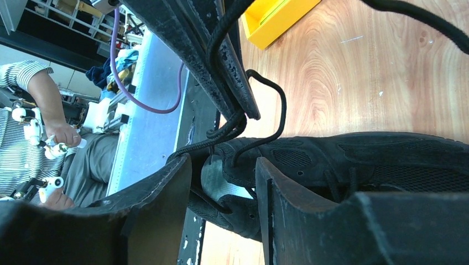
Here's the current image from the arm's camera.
Prompt: distance gripper fingertips→the black shoe at pixel (339, 165) in cm? A rough figure will do. Say it as you would aloud.
Response: seven centimetres

